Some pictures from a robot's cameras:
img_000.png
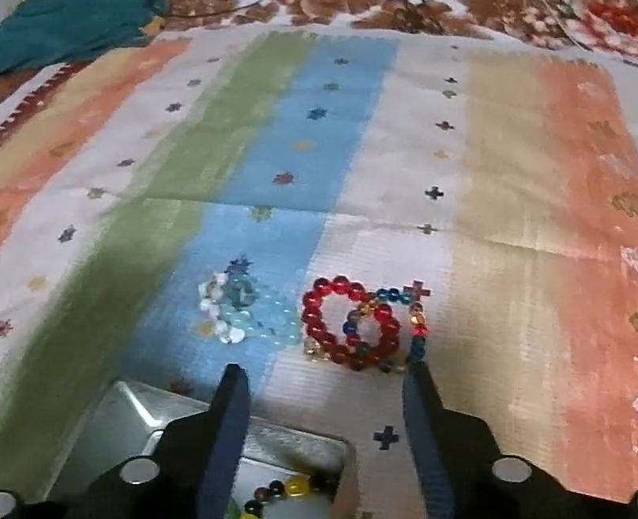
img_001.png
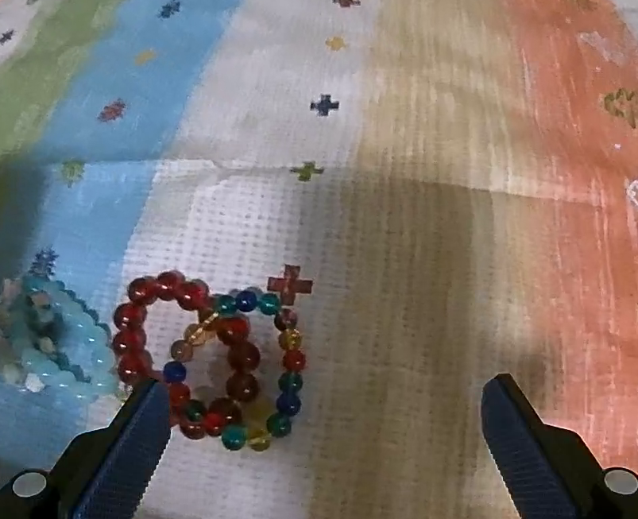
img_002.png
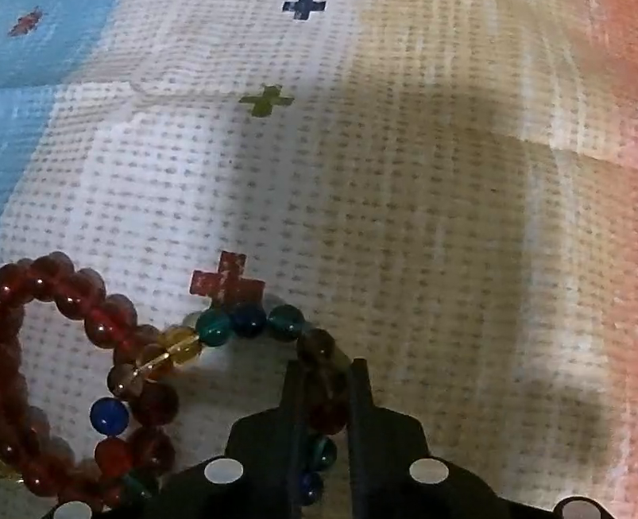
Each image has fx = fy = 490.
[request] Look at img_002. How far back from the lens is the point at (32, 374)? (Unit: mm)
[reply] 123
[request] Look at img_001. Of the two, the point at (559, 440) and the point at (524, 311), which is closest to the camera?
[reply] point at (559, 440)
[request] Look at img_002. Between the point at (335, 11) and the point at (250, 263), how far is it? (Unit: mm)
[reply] 101
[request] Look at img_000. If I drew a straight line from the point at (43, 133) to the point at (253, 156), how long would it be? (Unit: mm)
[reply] 342
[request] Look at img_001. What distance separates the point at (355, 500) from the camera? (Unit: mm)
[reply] 168
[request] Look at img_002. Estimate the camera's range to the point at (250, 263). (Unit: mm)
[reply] 129
